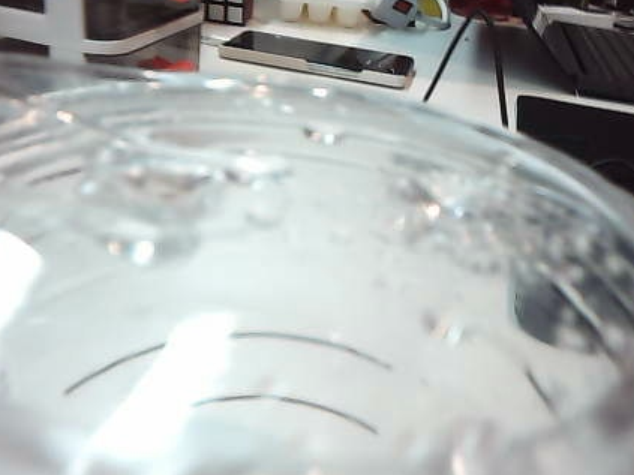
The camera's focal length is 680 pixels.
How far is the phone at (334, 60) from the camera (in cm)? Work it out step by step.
Actual span ≈ 16.3 cm
Edges: (225, 42), (412, 73)
Span in pixels = sqrt((412 - 225)^2 + (73 - 42)^2) = 190 px
Distance from the camera = focal length * actual span / span in pixels = 680 * 16.3 / 190 = 58.3 cm
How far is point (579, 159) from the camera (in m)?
0.447
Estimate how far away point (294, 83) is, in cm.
54.7
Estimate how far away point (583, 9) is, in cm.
95.0
